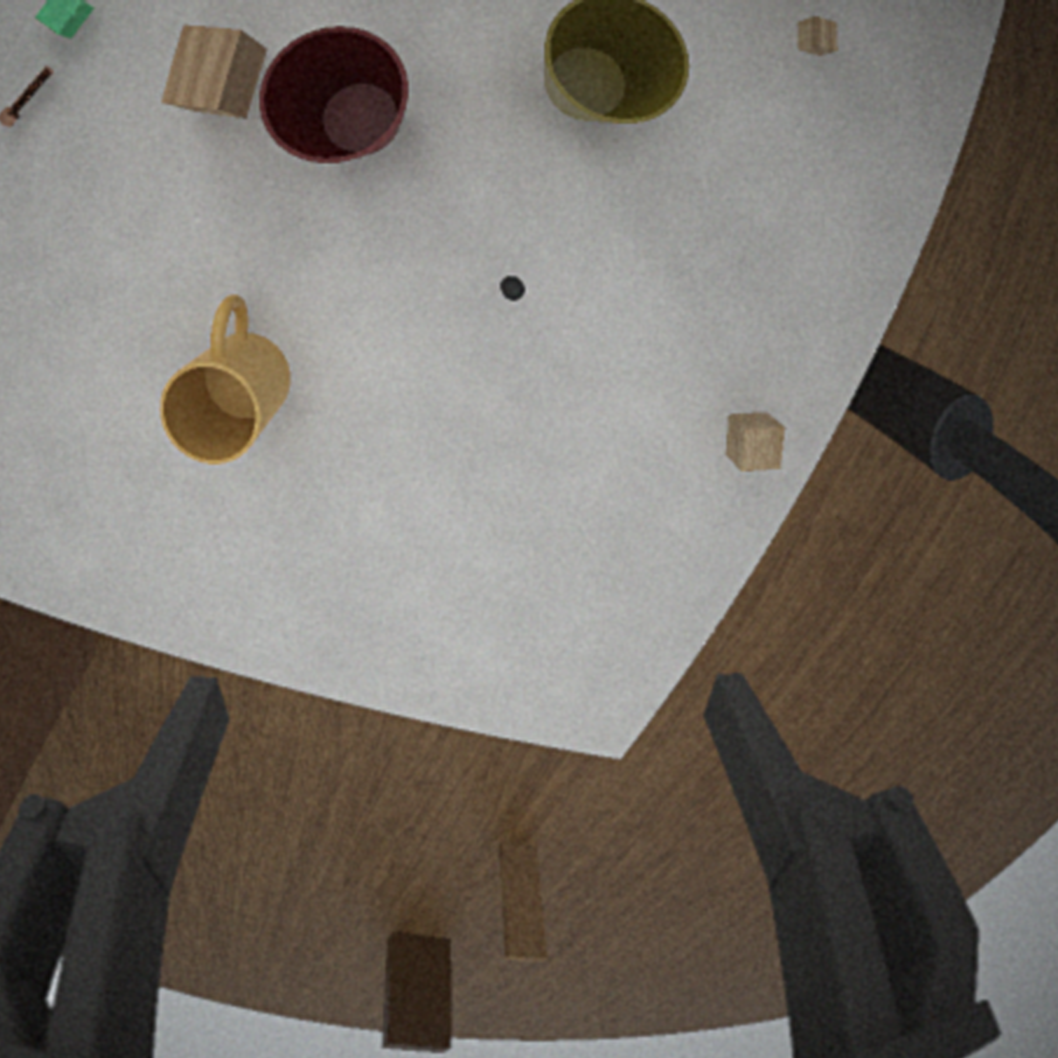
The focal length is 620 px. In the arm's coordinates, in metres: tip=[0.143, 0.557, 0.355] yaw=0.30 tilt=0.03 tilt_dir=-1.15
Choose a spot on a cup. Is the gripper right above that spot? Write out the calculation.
Cup: pixel (335, 94)
Where the gripper would land: (455, 312)
Error right in the image ≈ -0.080 m
Error up in the image ≈ 0.162 m
Image right, in the arm's axes = (cos(yaw), sin(yaw)) = (cos(0.30), sin(0.30)) = (0.955, 0.296)
Image up, in the arm's axes = (-sin(yaw), cos(yaw)) = (-0.296, 0.955)
Move = error right · image right + error up · image up = -0.080 · (0.955, 0.296) + 0.162 · (-0.296, 0.955) = (-0.124, 0.131) m
New position = tip + move = (0.143, 0.557) + (-0.124, 0.131) = (0.019, 0.688) m
Distance to move = √((-0.124)² + 0.131²) = 0.180 m
Lined up (within 0.02 m)? 0.180 ≥ 0.02, so no
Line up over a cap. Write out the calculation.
Cap: pixel (512, 288)
Where the gripper would land: (455, 312)
Error right in the image ≈ 0.039 m
Error up in the image ≈ 0.020 m
Image right, in the arm's axes = (cos(yaw), sin(yaw)) = (cos(0.30), sin(0.30)) = (0.955, 0.296)
Image up, in the arm's axes = (-sin(yaw), cos(yaw)) = (-0.296, 0.955)
Move = error right · image right + error up · image up = 0.039 · (0.955, 0.296) + 0.020 · (-0.296, 0.955) = (0.031, 0.031) m
New position = tip + move = (0.143, 0.557) + (0.031, 0.031) = (0.174, 0.588) m
Distance to move = √(0.031² + 0.031²) = 0.044 m
Lined up before moving (within 0.02 m)? 0.044 ≥ 0.02, so no
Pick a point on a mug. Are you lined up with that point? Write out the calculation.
Mug: pixel (218, 400)
Where the gripper would land: (455, 312)
Error right in the image ≈ -0.183 m
Error up in the image ≈ -0.058 m
Image right, in the arm's axes = (cos(yaw), sin(yaw)) = (cos(0.30), sin(0.30)) = (0.955, 0.296)
Image up, in the arm's axes = (-sin(yaw), cos(yaw)) = (-0.296, 0.955)
Move = error right · image right + error up · image up = -0.183 · (0.955, 0.296) + (-0.058) · (-0.296, 0.955) = (-0.158, -0.110) m
New position = tip + move = (0.143, 0.557) + (-0.158, -0.110) = (-0.015, 0.447) m
Distance to move = √((-0.158)² + (-0.110)²) = 0.193 m
Lined up (within 0.02 m)? 0.193 ≥ 0.02, so no
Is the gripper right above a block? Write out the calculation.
Block: pixel (213, 71)
Where the gripper would land: (455, 312)
Error right in the image ≈ -0.145 m
Error up in the image ≈ 0.179 m
Image right, in the arm's axes = (cos(yaw), sin(yaw)) = (cos(0.30), sin(0.30)) = (0.955, 0.296)
Image up, in the arm's axes = (-sin(yaw), cos(yaw)) = (-0.296, 0.955)
Move = error right · image right + error up · image up = -0.145 · (0.955, 0.296) + 0.179 · (-0.296, 0.955) = (-0.191, 0.128) m
New position = tip + move = (0.143, 0.557) + (-0.191, 0.128) = (-0.048, 0.685) m
Distance to move = √((-0.191)² + 0.128²) = 0.230 m
Lined up (within 0.02 m)? 0.230 ≥ 0.02, so no
